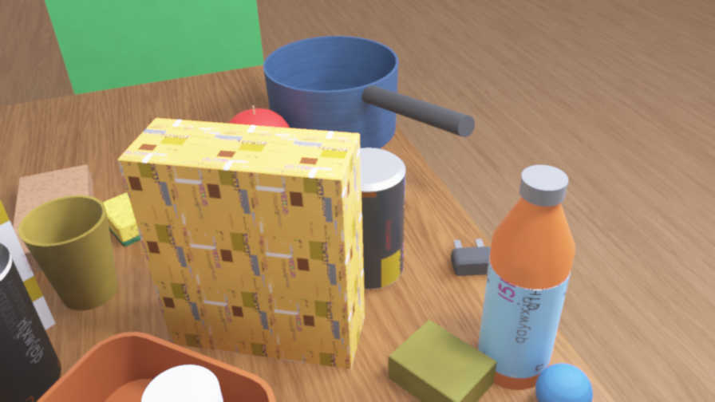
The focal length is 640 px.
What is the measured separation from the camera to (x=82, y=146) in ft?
2.73

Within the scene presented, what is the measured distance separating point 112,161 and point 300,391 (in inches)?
17.34

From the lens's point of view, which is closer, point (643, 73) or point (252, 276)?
point (252, 276)

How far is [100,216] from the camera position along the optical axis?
1.926 feet

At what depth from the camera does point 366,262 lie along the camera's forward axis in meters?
0.58

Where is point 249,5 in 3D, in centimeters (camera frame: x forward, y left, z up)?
(168.9, 28.8, 52.1)

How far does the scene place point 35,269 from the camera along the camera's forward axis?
0.63m

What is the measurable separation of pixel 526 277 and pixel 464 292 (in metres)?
0.16

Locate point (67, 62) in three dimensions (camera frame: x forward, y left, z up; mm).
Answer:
(1624, 742, 354)

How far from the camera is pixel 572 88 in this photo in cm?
239.6

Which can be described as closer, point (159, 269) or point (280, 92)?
point (159, 269)

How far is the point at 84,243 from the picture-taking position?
0.54 m

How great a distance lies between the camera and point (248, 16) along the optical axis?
1706 mm

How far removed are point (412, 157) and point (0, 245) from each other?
1.560 ft

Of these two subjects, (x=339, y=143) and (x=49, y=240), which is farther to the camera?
(x=49, y=240)

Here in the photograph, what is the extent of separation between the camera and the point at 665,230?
171.0 centimetres

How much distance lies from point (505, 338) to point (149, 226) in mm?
280
